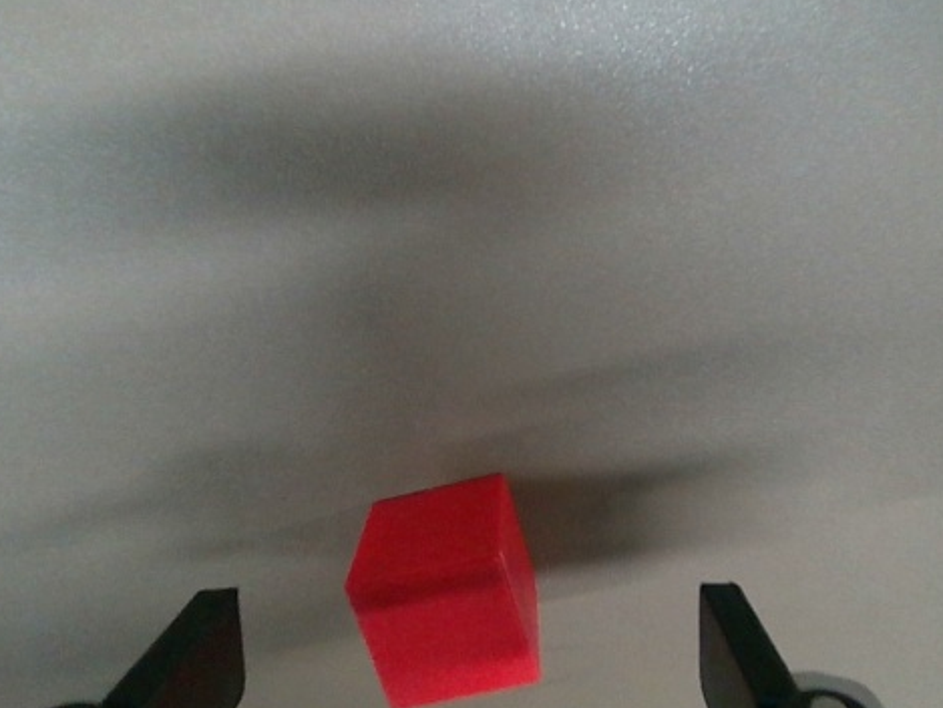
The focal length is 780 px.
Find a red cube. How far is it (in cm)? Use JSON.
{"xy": [441, 586], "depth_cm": 16.1}
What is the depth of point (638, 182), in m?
0.17
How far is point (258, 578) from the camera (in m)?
0.20
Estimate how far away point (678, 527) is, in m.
0.20
